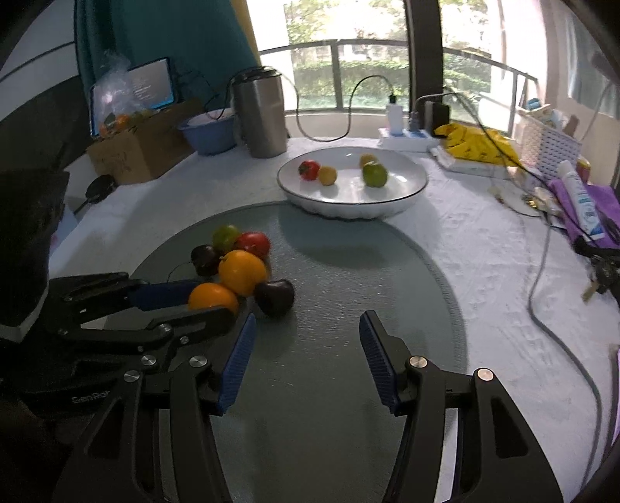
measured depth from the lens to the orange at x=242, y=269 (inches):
6.4
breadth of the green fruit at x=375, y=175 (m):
0.030
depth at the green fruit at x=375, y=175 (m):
0.255
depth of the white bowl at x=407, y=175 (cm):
27.1
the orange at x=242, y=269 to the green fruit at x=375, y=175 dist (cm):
18.4
